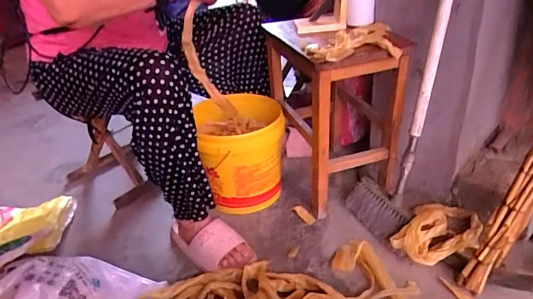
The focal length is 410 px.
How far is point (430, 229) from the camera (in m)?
0.894
